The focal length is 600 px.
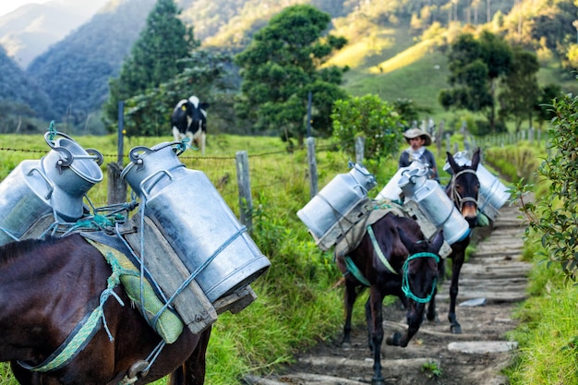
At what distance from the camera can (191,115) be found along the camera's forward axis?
18828 millimetres

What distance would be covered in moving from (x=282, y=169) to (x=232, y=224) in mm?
7755

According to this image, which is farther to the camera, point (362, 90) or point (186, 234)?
point (362, 90)

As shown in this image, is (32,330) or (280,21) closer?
(32,330)

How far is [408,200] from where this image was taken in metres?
6.46

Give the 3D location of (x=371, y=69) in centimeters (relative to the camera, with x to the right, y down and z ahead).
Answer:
(1091, -1622, 7938)

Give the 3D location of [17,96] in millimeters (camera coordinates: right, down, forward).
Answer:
(-23427, -8273, 51781)

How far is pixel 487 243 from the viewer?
44.1ft

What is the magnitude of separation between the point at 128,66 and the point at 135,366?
38740 mm

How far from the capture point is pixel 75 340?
2826 mm

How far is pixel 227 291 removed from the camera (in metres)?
3.32

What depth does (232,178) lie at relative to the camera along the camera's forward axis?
386 inches

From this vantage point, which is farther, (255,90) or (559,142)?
(255,90)

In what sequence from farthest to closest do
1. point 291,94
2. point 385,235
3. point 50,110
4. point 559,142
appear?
point 50,110 → point 291,94 → point 385,235 → point 559,142

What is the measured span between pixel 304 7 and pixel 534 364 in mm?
20868

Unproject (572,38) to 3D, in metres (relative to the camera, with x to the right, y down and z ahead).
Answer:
(29.80, -16.19, 63.09)

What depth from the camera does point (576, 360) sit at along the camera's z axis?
15.3ft

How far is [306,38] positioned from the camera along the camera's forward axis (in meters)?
23.9

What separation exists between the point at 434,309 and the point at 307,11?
1801 centimetres

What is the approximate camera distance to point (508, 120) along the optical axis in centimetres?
4753

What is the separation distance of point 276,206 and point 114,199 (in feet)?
14.1

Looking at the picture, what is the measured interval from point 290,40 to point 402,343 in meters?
19.5

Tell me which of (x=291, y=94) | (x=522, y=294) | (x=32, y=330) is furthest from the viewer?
(x=291, y=94)
